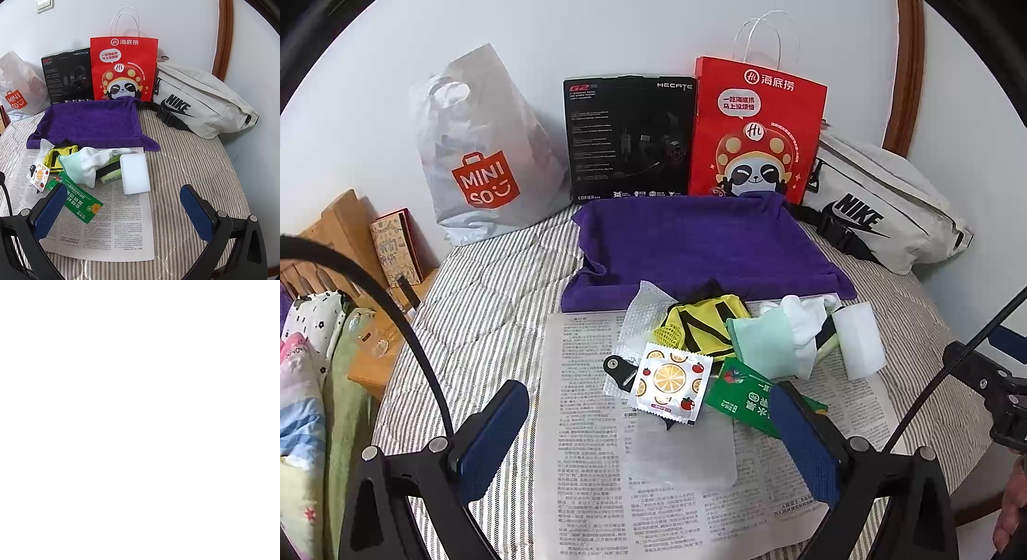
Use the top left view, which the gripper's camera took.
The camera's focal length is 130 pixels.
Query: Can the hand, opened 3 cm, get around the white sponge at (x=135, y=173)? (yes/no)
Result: No.
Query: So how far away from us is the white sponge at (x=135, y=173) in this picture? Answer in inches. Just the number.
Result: 10.2
